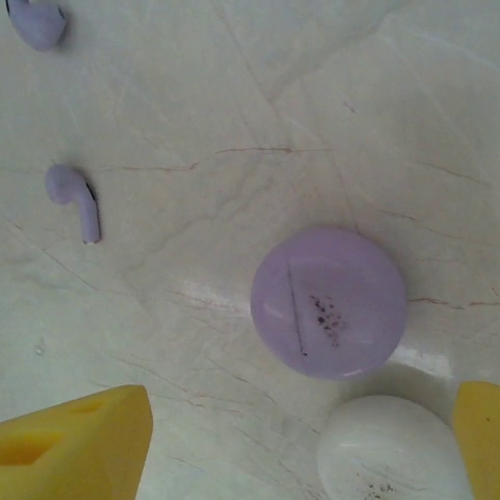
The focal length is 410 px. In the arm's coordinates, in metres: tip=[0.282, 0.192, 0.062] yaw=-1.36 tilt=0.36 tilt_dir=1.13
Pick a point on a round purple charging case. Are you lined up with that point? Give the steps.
Round purple charging case: at (328, 302)
Where the gripper would land: (330, 344)
Gap right in the picture ≈ 0.000 m
Gap up in the picture ≈ 0.013 m
Picture right, in the arm's axes = (cos(yaw), sin(yaw)) = (cos(-1.36), sin(-1.36)) = (0.209, -0.978)
Picture up, in the arm's axes = (-sin(yaw), cos(yaw)) = (0.978, 0.209)
Move = gap right × picture right + gap up × picture up = 0.000 × (0.209, -0.978) + 0.013 × (0.978, 0.209) = (0.013, 0.003) m
New position = tip + move = (0.282, 0.192) + (0.013, 0.003) = (0.295, 0.195) m
Length of the move = √(0.013² + 0.003²) = 0.013 m
Lined up (within 0.02 m)? 0.013 < 0.02, so yes
